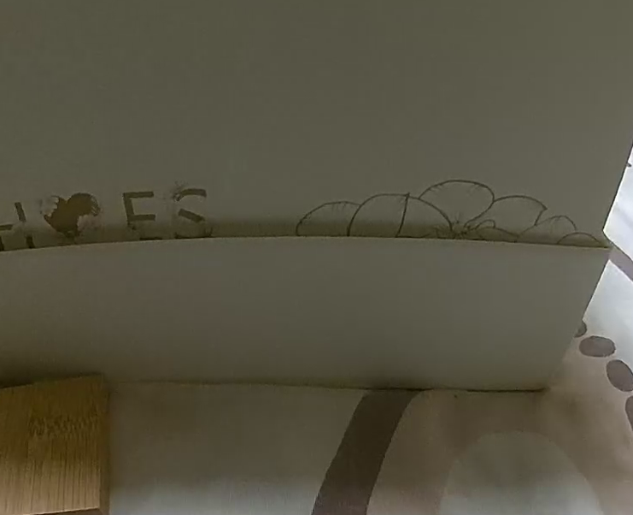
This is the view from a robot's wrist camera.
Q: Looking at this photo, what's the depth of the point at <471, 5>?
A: Around 8.0 centimetres.
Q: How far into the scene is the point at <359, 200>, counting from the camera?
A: 10.2 centimetres or so.
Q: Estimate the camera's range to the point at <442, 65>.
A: Depth: 8.7 centimetres.
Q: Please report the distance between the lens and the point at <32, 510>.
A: 9.1 centimetres.
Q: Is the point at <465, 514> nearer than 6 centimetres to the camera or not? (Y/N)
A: N
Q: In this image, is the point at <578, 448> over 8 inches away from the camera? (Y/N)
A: N
